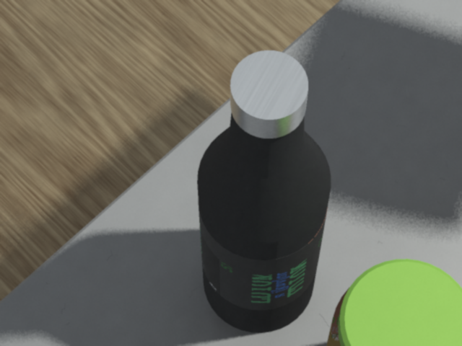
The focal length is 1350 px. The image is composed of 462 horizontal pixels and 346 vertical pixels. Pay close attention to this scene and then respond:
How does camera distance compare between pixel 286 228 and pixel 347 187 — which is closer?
pixel 286 228

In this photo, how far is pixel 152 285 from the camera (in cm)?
73.0

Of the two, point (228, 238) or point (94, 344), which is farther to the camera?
point (94, 344)

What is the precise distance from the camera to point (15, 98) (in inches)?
57.36

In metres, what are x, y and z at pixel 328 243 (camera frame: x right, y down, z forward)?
(0.053, 0.039, 0.739)

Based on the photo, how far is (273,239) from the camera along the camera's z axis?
59.2 centimetres

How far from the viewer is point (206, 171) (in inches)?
23.35

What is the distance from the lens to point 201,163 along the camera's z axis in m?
0.605

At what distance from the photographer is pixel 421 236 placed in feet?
2.431

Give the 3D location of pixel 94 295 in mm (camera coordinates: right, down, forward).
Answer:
(-73, 66, 728)

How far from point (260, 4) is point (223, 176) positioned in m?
0.946

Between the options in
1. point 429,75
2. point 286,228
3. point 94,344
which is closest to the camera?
point 286,228

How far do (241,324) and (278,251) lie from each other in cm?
11.4

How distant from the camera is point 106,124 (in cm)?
144.5

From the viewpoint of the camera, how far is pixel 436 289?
1.954 ft

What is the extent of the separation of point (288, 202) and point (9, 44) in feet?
3.144
